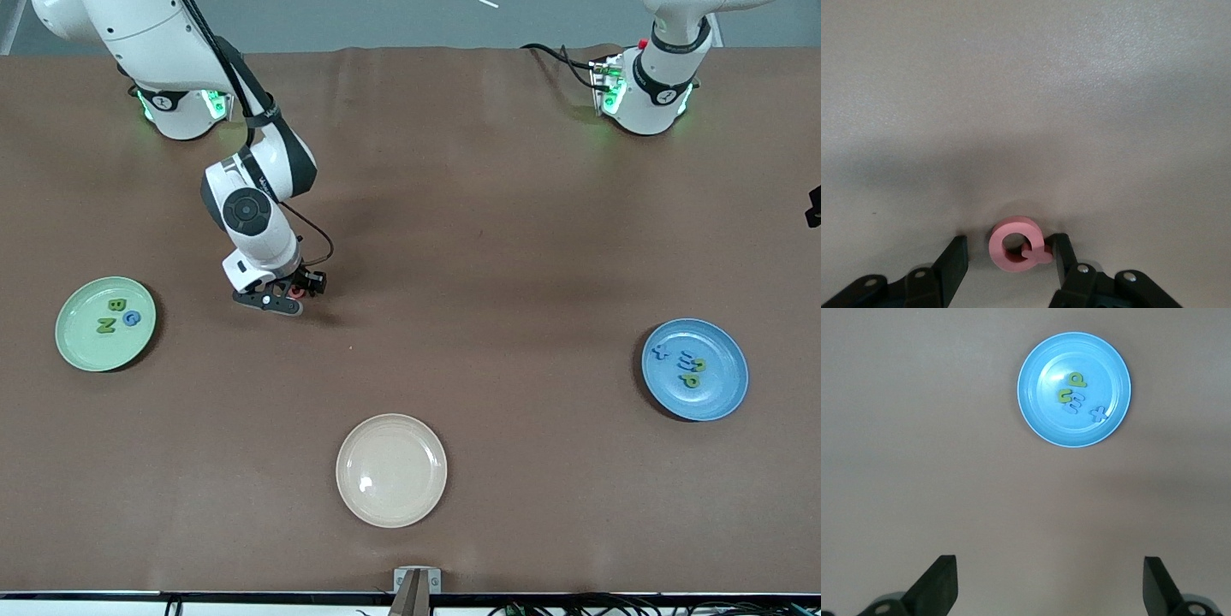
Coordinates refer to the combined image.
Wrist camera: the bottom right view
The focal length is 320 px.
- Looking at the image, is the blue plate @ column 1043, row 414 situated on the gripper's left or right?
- Left.
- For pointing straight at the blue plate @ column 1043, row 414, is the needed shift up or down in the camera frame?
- Up.
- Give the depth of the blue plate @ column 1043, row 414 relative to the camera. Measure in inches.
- ~22.9 in.
